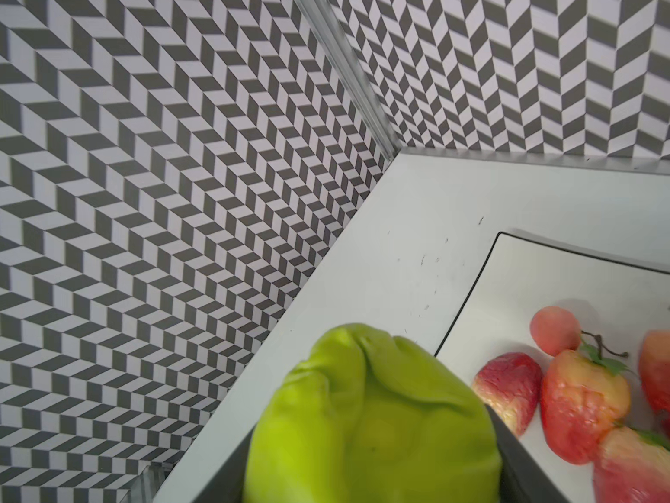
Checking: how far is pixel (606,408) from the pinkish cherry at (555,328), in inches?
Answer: 2.8 in
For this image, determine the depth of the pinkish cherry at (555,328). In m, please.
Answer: 0.244 m
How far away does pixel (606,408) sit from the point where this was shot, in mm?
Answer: 184 mm
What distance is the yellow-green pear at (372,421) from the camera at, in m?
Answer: 0.068 m
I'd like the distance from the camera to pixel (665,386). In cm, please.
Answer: 18.9 cm
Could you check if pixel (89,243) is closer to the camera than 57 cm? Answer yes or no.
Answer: yes
